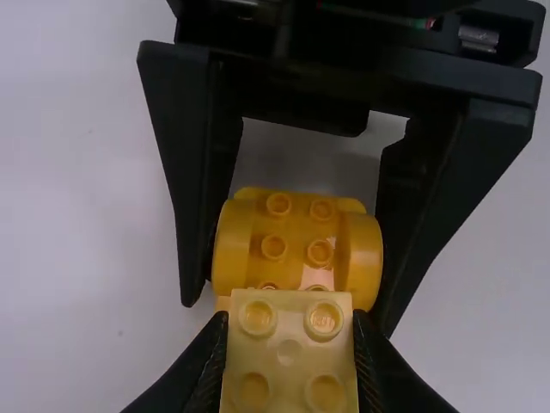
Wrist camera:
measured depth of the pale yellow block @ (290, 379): 86 mm
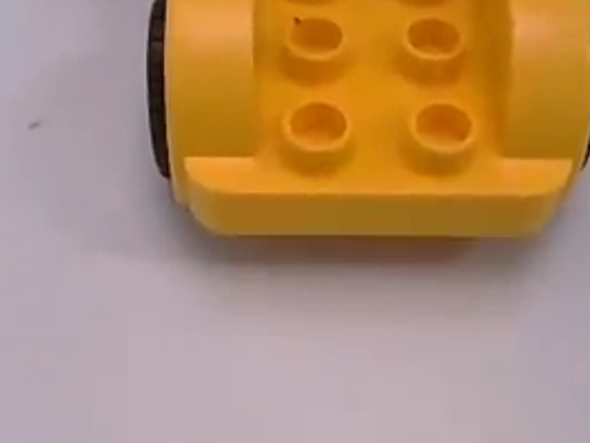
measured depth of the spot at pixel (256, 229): 117 mm
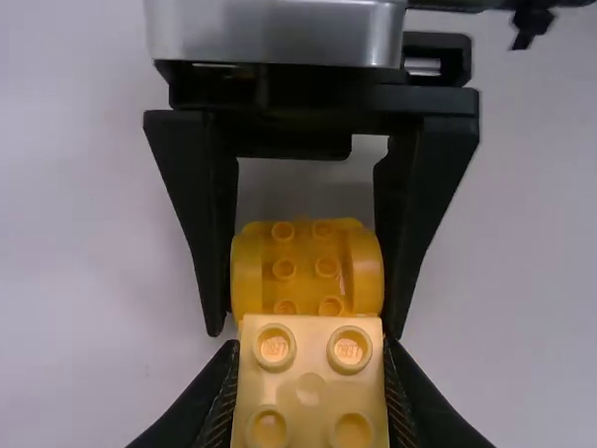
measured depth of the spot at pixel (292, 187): 193 mm
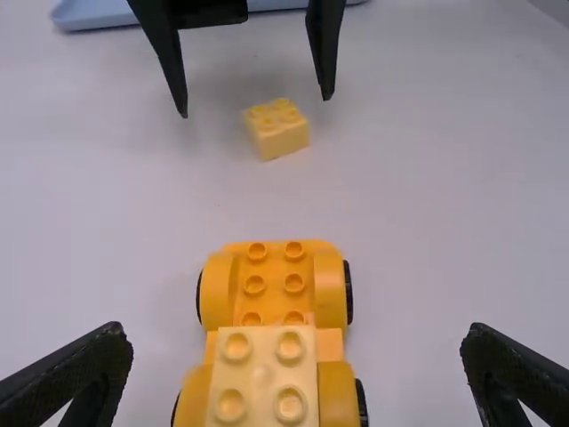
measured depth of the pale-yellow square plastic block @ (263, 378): 101 mm
